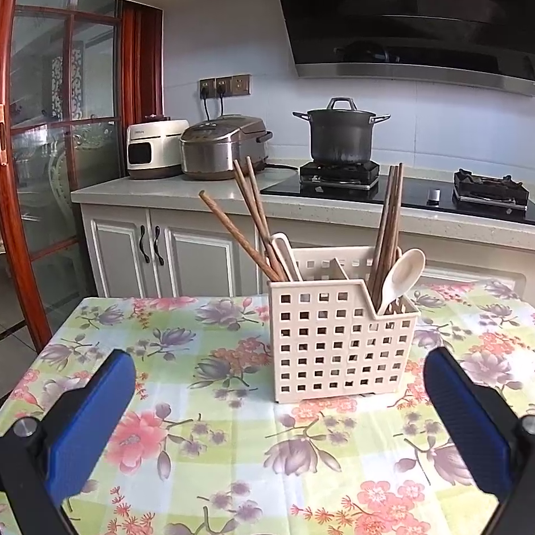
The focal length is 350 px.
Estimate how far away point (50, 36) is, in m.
0.99
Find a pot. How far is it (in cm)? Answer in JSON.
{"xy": [339, 132], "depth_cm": 94.3}
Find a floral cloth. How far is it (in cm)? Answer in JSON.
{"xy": [219, 492], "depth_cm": 24.6}
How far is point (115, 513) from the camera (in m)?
0.21
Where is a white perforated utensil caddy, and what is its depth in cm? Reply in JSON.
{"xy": [333, 346], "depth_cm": 32.7}
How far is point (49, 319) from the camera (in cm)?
126.6
